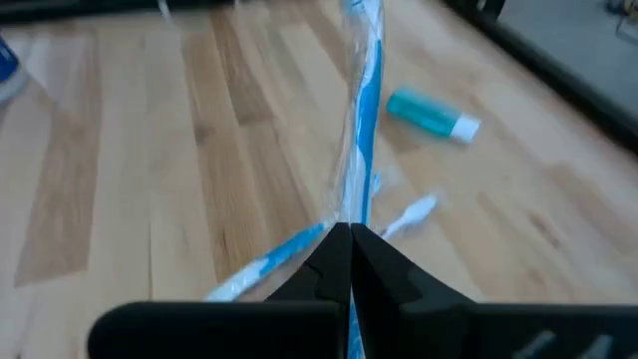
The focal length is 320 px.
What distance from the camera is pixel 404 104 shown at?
0.331 meters

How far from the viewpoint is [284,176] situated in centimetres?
29.0

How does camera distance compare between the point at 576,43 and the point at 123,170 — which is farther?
the point at 576,43

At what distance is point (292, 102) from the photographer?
35.4cm

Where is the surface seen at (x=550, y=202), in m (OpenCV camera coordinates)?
(0.201, 0.019, 0.279)

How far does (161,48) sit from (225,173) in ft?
0.782

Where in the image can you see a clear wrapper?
[361,119]

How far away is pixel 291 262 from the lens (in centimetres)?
23.9

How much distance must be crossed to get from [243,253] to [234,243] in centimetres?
1.1

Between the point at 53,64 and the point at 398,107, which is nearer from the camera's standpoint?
the point at 398,107

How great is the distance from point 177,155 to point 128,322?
29.2 centimetres

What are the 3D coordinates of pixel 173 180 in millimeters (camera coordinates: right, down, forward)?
(-127, 0, 284)

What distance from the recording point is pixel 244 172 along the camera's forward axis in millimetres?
292

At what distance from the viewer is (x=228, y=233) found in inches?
9.97

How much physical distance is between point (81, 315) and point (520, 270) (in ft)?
1.017

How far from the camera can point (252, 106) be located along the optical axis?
34.9 cm

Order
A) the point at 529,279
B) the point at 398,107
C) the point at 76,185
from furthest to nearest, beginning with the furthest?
the point at 398,107 → the point at 76,185 → the point at 529,279

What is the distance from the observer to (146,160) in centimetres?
29.8
